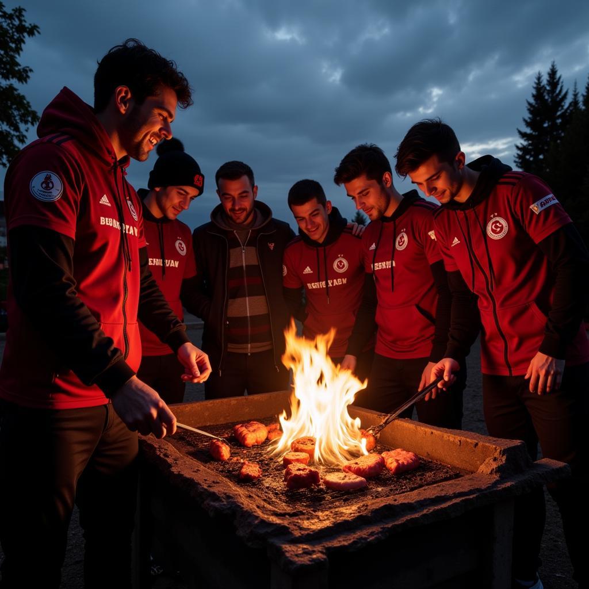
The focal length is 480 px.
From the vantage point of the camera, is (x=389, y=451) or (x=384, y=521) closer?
(x=384, y=521)

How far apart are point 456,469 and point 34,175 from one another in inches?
85.7

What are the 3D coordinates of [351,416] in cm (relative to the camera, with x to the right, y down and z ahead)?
(36, 77, 306)

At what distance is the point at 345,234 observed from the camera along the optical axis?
435cm

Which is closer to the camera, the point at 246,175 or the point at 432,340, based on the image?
the point at 432,340

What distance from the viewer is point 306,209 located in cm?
421

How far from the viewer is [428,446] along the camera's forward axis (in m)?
2.49

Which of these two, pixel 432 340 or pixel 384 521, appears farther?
pixel 432 340

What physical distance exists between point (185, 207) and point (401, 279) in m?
1.90

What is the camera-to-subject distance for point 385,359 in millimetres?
3715

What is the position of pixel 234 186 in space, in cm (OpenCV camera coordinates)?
(-52, -93, 415)

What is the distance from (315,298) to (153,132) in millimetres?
2416

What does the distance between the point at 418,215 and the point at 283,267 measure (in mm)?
1371

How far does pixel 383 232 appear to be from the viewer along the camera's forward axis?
3869 mm

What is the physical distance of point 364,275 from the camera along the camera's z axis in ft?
14.1

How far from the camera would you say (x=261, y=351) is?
420cm

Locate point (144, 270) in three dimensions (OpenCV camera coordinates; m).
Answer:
(-0.83, -0.13, 2.67)

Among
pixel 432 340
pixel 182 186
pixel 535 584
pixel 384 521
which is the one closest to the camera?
pixel 384 521

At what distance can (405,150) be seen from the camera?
9.50ft

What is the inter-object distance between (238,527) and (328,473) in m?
0.89

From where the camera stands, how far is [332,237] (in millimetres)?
4332

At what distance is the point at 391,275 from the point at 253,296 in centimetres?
123

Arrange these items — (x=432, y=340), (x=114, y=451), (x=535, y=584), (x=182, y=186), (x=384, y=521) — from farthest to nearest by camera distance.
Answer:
(x=182, y=186) > (x=432, y=340) > (x=535, y=584) > (x=114, y=451) > (x=384, y=521)
